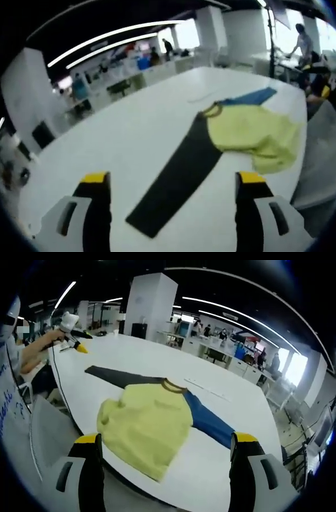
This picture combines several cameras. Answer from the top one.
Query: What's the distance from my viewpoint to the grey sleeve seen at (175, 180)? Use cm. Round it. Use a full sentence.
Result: Along the camera's viewing axis, the grey sleeve seen at (175, 180) is 30 cm out.
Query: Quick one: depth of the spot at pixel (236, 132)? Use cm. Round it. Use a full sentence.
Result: The range from the camera to the spot at pixel (236, 132) is 37 cm.
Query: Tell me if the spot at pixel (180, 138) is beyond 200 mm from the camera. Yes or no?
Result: Yes
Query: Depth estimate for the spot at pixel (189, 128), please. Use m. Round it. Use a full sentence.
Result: The spot at pixel (189, 128) has a depth from the camera of 0.46 m.
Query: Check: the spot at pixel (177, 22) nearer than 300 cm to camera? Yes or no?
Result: No
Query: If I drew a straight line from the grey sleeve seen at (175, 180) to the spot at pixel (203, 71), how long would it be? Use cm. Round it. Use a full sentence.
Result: A straight line from the grey sleeve seen at (175, 180) to the spot at pixel (203, 71) would be 111 cm long.
